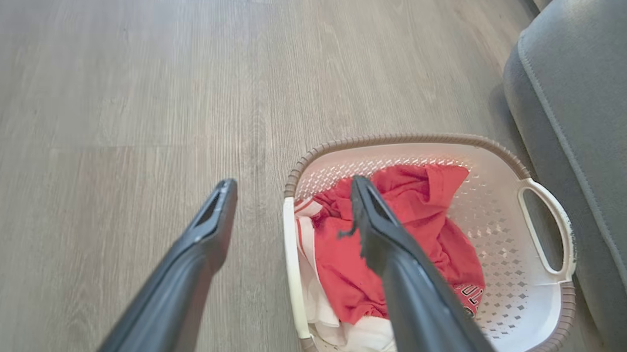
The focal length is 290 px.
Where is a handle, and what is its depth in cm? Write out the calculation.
Location: (531, 186)
Edge pixels: (531, 178), (570, 280)
Size in pixels = √((570 - 531)² + (280 - 178)²) = 109 px
Real size ≈ 10.7 cm
Distance = focal length · real size / size in pixels = 290 · 10.7 / 109 = 28.5 cm
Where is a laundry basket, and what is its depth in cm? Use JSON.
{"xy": [526, 309], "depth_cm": 29.9}
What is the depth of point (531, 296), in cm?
30.2
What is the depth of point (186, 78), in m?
0.47
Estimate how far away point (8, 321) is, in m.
0.31
